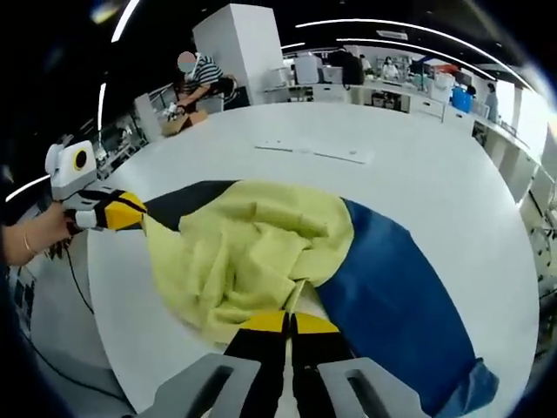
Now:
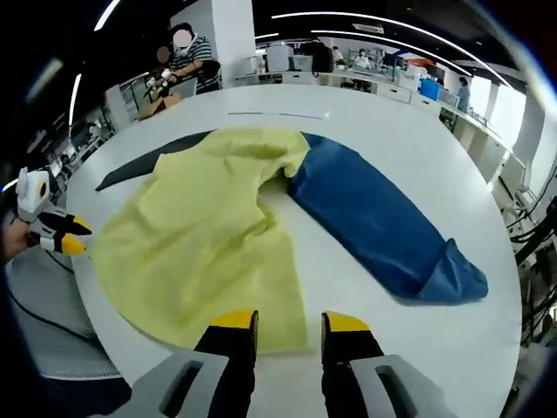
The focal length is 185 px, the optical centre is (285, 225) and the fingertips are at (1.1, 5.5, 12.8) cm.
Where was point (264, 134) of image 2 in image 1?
[298, 197]
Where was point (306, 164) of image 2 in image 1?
[349, 265]
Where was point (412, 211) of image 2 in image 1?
[450, 317]
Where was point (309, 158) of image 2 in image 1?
[353, 253]
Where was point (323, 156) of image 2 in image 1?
[370, 249]
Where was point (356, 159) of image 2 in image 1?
[406, 246]
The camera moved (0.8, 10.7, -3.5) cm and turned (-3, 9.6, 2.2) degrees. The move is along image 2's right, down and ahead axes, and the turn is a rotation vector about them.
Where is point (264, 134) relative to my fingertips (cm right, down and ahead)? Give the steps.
Same point in image 1: (298, 197)
Lens distortion: too large to triangulate
Estimated depth: about 27.4 cm
Right of the camera: about -3.6 cm
Down from the camera: about -14.8 cm
From the fingertips = (right, down, depth) - fingertips = (-3.6, -14.8, 27.4) - (1.1, 5.5, 12.8) = (-4.7, -20.3, 14.6) cm
Between the fingers? no
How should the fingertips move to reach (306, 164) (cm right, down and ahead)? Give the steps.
Same point in image 1: (349, 265)
Lens distortion: small
With the camera's turn undone = (349, 265) rotated by (3, -9.6, -2.2) degrees = (317, 252)
Parallax in y = 252 - 164 = 88 px
Pixels from centre = 252 - 225 = 27 px
Depth = (focal length * move down - pixels from centre * move ahead) / parallax = (185 * 10.7 - 27 * (-3.5)) / 88 = (1979.5 - (-94.5)) / 88 = 2074 / 88 = 23.6 cm
Right of the camera: about 2.8 cm
Down from the camera: about -8.1 cm
From the fingertips = (right, down, depth) - fingertips = (2.8, -8.1, 23.6) - (1.1, 5.5, 12.8) = (1.7, -13.6, 10.8) cm
Between the fingers? no
